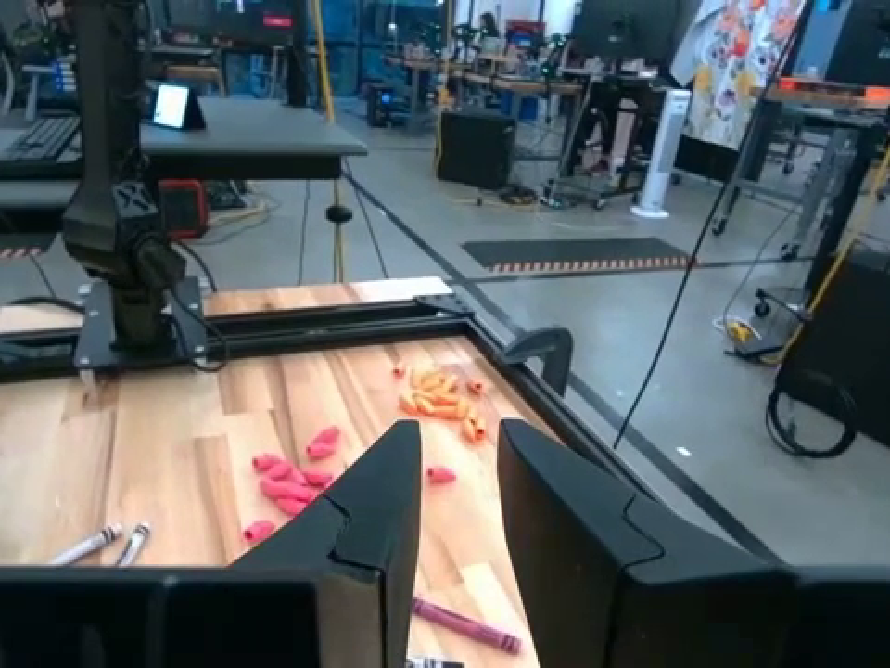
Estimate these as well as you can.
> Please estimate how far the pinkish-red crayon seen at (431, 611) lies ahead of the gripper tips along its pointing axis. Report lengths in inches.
7.9 inches.
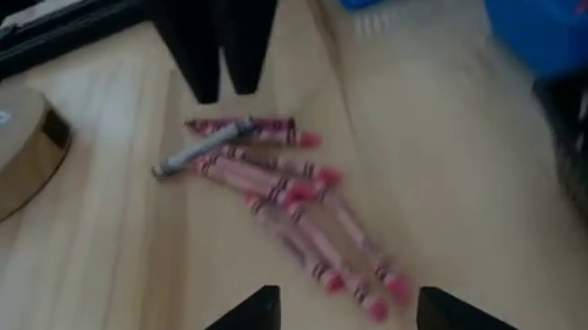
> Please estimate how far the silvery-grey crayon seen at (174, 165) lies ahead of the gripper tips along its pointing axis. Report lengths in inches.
8.0 inches.
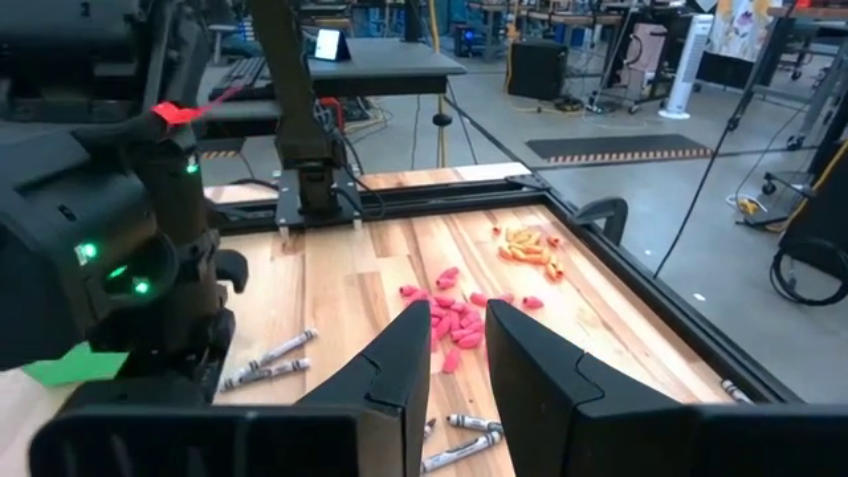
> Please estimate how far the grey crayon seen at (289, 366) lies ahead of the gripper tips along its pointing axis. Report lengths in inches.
9.6 inches.
